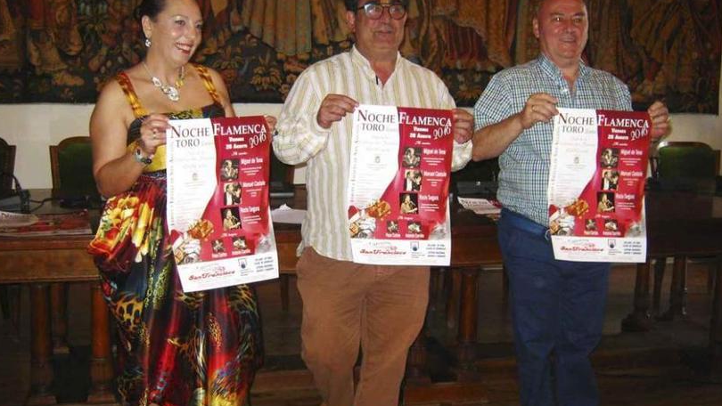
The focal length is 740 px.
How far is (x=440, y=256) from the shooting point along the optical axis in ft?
7.17

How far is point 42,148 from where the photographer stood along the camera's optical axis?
16.6 ft

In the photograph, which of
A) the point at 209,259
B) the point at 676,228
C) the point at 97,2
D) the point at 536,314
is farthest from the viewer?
the point at 97,2

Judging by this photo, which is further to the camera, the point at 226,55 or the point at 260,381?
the point at 226,55

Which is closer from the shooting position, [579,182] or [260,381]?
[579,182]

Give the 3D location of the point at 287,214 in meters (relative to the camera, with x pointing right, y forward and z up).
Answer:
(-0.31, 3.06, -0.05)

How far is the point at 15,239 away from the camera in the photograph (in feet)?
8.40

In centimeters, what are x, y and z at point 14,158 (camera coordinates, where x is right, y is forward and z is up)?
(-225, 477, 29)

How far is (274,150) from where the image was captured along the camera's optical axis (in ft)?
7.32

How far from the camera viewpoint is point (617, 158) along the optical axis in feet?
7.49

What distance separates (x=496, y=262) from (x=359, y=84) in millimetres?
1092

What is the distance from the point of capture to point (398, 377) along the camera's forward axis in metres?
2.37

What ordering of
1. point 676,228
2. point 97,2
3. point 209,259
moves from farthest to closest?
point 97,2 > point 676,228 > point 209,259

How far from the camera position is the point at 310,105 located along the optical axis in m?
2.23

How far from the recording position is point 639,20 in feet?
18.8

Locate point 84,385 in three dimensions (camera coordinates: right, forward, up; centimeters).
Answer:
(-115, 306, -76)

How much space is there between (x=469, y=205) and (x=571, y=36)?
111 centimetres

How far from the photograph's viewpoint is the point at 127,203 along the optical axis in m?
2.02

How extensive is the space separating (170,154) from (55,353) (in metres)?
2.02

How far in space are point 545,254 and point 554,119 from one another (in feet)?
1.44

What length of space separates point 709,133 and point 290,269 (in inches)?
183

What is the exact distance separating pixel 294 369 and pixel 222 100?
1.55m

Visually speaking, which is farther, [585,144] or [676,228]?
[676,228]
